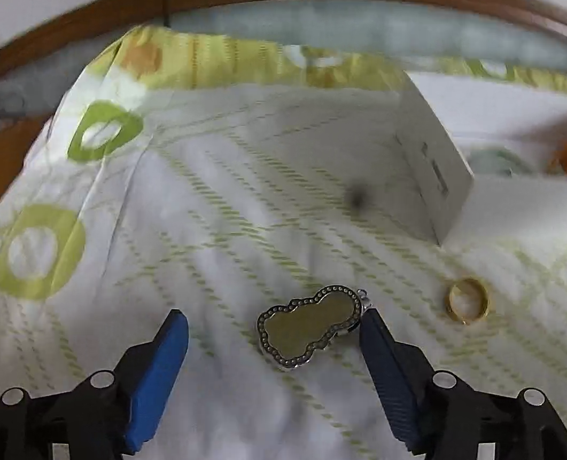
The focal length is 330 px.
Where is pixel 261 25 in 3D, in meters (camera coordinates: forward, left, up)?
(0.283, 0.021, 0.205)

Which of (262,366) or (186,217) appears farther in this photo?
(186,217)

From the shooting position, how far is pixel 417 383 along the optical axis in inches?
2.80

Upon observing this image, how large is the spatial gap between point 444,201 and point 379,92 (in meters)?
0.14

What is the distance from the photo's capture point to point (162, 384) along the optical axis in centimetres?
8.2

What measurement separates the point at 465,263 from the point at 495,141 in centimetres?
11.9

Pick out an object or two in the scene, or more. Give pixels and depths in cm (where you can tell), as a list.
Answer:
- cloth (253, 200): 17.0 cm
- gold ring (467, 300)
- gourd-shaped pendant (309, 333): 12.3 cm

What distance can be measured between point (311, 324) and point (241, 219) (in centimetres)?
6.5

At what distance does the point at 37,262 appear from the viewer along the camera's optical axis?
14.2 cm

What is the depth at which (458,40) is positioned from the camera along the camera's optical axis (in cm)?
28.1

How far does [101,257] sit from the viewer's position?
151 mm

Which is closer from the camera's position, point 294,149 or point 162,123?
point 294,149

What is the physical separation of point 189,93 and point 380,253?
0.20m

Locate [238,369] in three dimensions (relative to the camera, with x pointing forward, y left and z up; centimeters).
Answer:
(11.7, 1.7, -5.3)

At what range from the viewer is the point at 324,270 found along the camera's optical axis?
0.14m

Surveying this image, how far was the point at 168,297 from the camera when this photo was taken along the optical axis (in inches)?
5.37

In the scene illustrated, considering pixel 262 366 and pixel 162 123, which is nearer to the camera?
pixel 262 366

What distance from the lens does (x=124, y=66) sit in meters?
0.23
